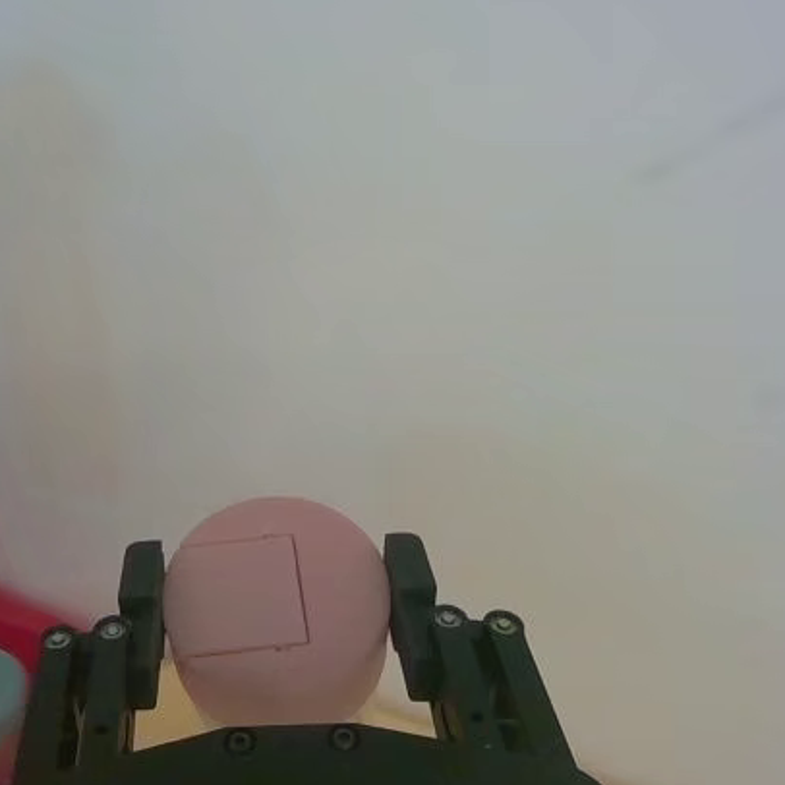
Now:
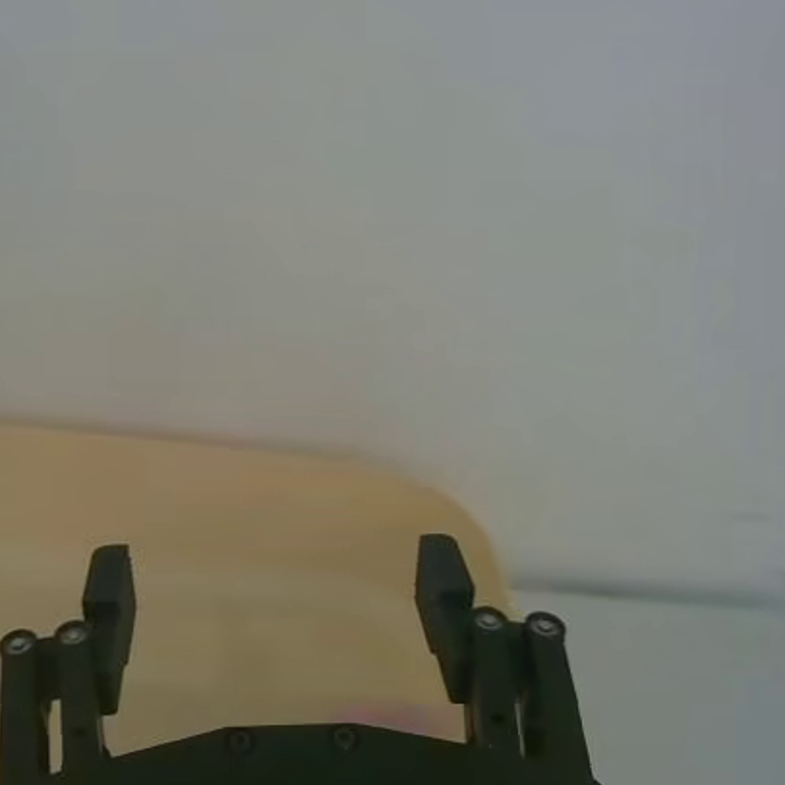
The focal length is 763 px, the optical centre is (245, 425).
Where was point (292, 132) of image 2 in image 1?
[777, 570]
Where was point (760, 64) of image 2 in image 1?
out of view
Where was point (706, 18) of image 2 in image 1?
out of view
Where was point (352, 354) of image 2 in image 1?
[781, 758]
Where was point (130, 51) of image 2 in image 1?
[637, 483]
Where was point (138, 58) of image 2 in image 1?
[642, 490]
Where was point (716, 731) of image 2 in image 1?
out of view
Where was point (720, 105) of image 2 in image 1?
out of view
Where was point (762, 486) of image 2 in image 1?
out of view
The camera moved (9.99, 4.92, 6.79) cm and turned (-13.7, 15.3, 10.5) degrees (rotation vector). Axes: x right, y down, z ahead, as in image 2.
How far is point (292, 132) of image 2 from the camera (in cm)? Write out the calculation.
Same point in image 1: (777, 570)
Lens distortion: small
Corrected for the turn = (777, 570) rotated by (13.7, -15.3, -10.5) degrees = (515, 310)
Shift in x = 515 - 292 = 223 px
Pixels from centre = 515 - 245 = 270 px
Depth = (focal length * move right - pixels from centre * move ahead) / shift = (763 * 9.99 - 270 * 6.79) / 223 = (7622.37 - 1833.3) / 223 = 5789.07 / 223 = 26.0 cm
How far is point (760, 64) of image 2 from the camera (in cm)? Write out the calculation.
Same point in image 1: out of view, so can't triangulate
Depth by eye ≈ 22.3 cm
